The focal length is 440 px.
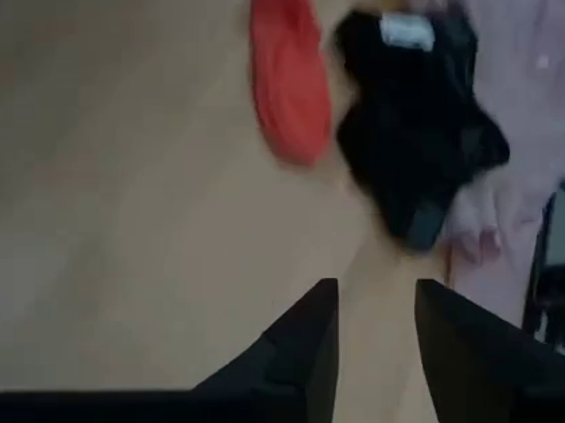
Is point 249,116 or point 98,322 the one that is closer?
point 98,322

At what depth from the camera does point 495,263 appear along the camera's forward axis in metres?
0.39

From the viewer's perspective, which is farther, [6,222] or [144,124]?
[144,124]

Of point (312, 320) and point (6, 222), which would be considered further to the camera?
point (6, 222)

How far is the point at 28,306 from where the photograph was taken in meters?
0.25

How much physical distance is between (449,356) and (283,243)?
9.81 inches

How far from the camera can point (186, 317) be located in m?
0.28

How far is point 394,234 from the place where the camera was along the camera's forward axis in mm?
365

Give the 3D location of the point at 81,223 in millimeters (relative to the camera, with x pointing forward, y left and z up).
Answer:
(276, 118, -7)

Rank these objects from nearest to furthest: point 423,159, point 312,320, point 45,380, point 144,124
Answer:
point 312,320, point 45,380, point 144,124, point 423,159

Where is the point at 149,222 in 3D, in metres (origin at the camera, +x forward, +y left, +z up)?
(0.292, 0.084, -0.007)

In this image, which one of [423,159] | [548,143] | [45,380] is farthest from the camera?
[548,143]

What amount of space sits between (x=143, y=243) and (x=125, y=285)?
0.03 metres

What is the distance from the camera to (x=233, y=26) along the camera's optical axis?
36.5 centimetres

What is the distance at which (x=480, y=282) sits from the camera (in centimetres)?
38.4

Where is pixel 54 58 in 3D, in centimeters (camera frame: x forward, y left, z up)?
(30.0, 14.4, 9.8)

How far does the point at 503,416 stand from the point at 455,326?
0.061 ft

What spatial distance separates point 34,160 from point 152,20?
13.5cm

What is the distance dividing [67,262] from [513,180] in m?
0.40

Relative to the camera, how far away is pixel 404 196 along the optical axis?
0.36 m

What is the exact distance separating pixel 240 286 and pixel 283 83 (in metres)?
0.16

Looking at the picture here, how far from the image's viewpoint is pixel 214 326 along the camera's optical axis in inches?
11.33

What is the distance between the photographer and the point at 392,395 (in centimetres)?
32.5
